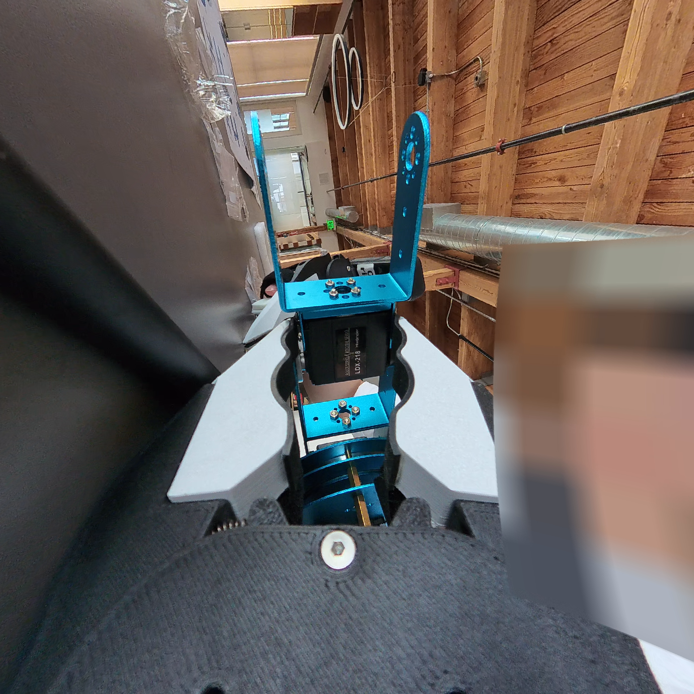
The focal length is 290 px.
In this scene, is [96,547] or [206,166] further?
[206,166]

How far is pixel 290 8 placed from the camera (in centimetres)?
477.2

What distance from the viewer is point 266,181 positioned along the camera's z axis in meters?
0.109

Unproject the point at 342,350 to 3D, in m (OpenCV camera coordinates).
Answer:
(-0.002, 0.002, 0.137)

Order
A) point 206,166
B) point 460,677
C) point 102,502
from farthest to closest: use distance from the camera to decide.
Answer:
point 206,166 → point 102,502 → point 460,677

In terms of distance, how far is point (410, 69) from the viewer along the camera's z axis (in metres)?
4.278

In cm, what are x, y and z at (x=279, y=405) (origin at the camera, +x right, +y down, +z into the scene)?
(-2.0, 1.7, 8.5)

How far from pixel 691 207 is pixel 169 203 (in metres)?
2.701

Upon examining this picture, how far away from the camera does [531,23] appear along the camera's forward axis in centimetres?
237.7

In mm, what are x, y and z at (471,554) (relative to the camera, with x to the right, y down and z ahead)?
(21, 35, 49)

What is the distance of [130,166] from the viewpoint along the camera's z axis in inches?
4.26

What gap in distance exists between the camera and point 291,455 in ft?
0.240

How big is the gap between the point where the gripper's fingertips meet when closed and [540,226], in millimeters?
2412

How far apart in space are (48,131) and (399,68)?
19.252 ft

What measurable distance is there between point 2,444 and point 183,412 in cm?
3.7

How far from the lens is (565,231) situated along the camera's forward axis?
1.822 metres

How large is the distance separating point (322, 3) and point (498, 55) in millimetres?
4273

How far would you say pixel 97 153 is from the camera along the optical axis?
0.089 metres

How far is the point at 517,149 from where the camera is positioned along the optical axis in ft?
9.099

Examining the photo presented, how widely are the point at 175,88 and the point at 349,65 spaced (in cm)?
557.8

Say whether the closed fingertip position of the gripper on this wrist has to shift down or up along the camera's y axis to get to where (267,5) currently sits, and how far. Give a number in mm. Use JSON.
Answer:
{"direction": "up", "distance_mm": 4882}

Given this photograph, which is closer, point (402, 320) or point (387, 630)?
point (387, 630)

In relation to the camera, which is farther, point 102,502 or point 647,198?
point 647,198

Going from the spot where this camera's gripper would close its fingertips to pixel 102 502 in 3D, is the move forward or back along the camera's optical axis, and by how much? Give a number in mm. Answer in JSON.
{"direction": "back", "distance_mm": 91}

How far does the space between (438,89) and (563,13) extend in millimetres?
1506

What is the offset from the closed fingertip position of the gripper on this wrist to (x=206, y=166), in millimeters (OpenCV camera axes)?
(-112, -131, 82)

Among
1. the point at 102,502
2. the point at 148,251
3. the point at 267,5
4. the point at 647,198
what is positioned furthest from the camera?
the point at 267,5
